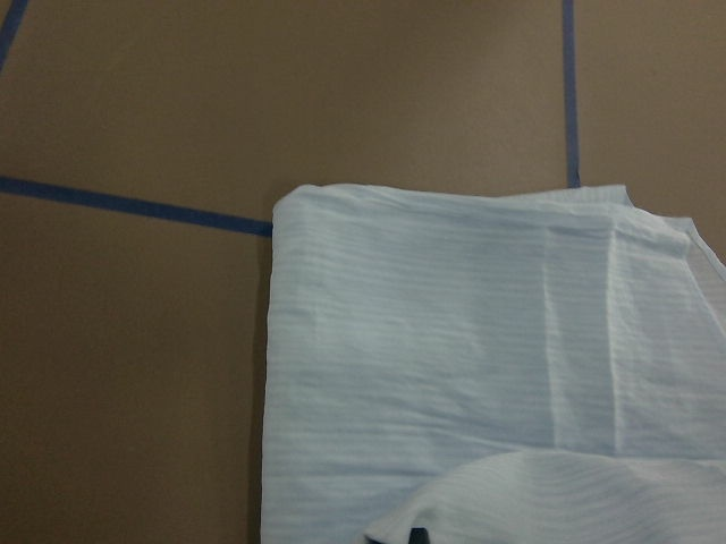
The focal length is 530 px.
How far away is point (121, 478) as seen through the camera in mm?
254

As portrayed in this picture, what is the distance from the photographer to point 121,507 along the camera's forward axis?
0.819 feet

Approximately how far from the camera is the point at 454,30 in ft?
1.29

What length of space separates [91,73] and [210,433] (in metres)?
0.25

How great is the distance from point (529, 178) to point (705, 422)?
178 millimetres

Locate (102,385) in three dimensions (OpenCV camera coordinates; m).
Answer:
(-0.134, 0.057, 0.270)

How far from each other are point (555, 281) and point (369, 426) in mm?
145

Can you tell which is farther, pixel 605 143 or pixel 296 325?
pixel 605 143

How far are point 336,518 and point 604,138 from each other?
0.30 metres

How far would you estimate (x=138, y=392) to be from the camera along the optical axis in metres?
0.27

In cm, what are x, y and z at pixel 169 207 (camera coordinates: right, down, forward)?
(-11.5, -4.0, 31.3)

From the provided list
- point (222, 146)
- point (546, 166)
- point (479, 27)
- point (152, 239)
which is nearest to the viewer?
point (152, 239)

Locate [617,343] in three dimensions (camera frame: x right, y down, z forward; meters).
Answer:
(0.148, 0.040, 0.308)

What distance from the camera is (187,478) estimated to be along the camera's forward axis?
258 millimetres

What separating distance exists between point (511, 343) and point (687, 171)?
0.632ft

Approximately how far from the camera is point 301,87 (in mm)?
359

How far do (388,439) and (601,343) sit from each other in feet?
0.46

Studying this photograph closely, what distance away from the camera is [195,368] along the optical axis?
27.8 cm

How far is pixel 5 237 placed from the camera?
0.968 feet

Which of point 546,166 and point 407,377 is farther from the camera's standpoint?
point 546,166

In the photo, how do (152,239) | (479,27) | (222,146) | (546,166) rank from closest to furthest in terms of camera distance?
1. (152,239)
2. (222,146)
3. (546,166)
4. (479,27)

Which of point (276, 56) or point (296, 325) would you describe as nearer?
point (296, 325)

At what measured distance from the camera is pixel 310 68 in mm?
366
